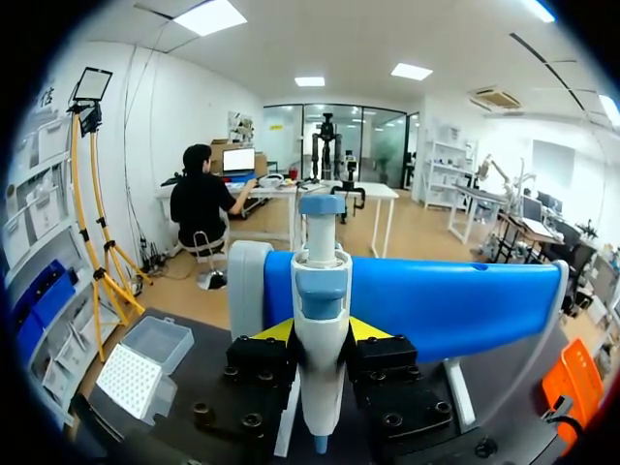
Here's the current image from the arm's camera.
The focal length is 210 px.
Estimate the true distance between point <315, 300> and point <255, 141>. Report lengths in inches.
214.4 inches
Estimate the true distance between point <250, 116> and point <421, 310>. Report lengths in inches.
207.4 inches
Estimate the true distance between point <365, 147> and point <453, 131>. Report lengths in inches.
95.9 inches
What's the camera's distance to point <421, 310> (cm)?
9.9 centimetres
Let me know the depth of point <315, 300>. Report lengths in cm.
7.7 centimetres
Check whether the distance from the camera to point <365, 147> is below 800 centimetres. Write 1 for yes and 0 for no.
1
